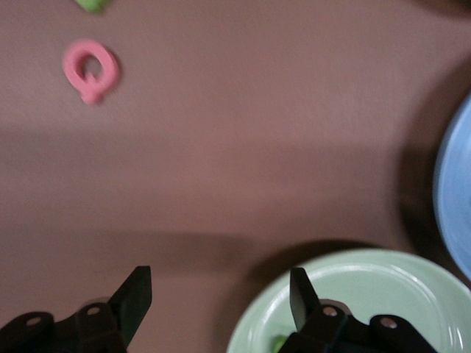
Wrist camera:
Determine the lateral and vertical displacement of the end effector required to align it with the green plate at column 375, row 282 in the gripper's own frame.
11.7 cm right, 2.3 cm down
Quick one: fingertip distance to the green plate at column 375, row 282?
13.1 cm
